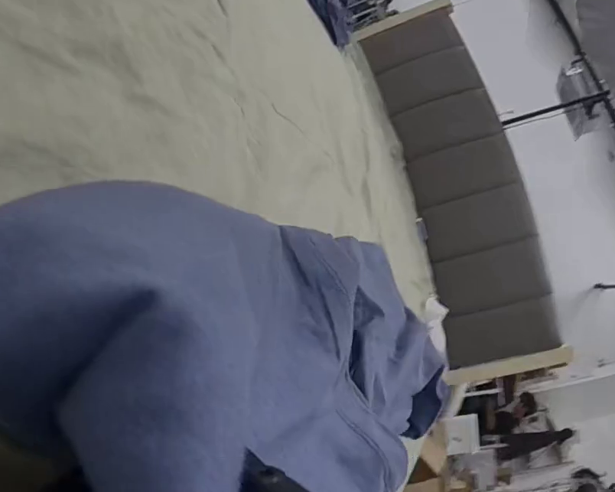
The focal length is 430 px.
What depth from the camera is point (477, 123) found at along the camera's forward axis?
1.284 meters

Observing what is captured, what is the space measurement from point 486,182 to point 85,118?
1.290 m

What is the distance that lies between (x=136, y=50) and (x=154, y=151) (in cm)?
5.3

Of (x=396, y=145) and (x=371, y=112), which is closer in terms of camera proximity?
(x=371, y=112)

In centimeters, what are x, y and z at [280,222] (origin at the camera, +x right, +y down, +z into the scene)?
(-1.7, -1.5, 27.8)

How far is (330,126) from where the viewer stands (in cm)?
51.7

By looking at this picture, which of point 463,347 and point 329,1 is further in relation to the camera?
point 463,347

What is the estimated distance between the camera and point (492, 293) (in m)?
1.218

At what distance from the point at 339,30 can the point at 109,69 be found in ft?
2.671

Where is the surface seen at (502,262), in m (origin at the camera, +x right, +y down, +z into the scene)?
(0.576, 0.040, 1.216)

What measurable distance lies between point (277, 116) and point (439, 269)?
1046 mm

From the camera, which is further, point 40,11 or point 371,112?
point 371,112

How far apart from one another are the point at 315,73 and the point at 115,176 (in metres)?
0.454

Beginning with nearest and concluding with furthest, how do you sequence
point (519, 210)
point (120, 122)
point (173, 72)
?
point (120, 122) < point (173, 72) < point (519, 210)

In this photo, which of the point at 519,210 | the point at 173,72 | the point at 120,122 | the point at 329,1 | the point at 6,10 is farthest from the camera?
the point at 519,210

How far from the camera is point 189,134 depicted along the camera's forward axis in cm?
19.9

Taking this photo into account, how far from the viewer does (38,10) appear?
0.122 meters

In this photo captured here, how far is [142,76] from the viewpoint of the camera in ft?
0.576

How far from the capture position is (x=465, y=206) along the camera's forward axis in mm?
1272

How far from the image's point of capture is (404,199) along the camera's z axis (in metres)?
1.081

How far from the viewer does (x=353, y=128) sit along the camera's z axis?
0.669 meters

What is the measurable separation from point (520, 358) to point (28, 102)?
1.327 meters

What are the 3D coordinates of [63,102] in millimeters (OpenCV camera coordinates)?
(-80, -51, 126)
